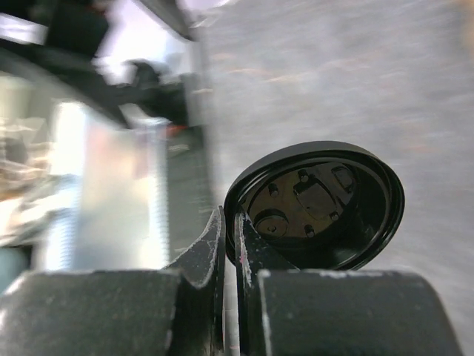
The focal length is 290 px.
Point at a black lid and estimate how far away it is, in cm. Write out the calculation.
Position in the image: (323, 200)
Edges: (224, 205), (404, 205)
Span in the image = 404 - 224 = 180 px
Physical span ≈ 9.2 cm
Depth = focal length * physical span / span in the image = 290 * 9.2 / 180 = 14.8 cm
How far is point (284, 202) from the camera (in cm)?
15.8
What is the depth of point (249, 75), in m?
0.56
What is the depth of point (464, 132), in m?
0.33
